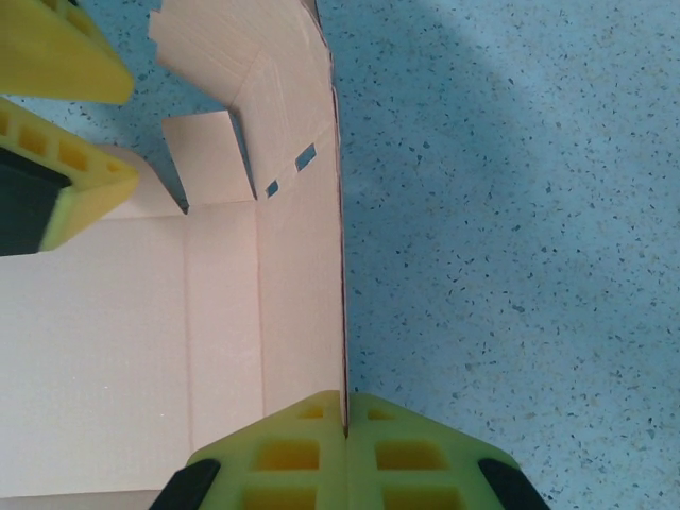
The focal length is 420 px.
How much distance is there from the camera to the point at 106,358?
0.220 metres

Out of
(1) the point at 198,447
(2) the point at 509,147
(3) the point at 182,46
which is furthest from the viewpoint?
(2) the point at 509,147

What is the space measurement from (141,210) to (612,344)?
0.902 feet

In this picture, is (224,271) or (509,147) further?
(509,147)

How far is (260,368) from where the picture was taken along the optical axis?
219 mm

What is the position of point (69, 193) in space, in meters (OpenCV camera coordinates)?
(-0.084, -0.020, 0.127)

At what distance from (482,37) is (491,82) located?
0.030 metres

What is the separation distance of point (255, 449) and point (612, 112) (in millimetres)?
291

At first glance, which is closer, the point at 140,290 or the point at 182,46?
the point at 182,46

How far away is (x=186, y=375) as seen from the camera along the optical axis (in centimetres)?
22.1

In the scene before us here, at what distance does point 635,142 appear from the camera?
0.839 ft

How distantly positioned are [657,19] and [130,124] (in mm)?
337

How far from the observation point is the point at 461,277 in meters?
0.238

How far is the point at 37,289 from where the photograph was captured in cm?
22.2

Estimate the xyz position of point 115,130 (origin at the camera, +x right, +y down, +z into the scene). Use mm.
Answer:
(-130, -74, 237)

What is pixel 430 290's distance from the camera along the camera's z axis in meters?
0.236

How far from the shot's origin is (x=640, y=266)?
0.805 feet

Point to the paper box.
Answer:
(287,276)
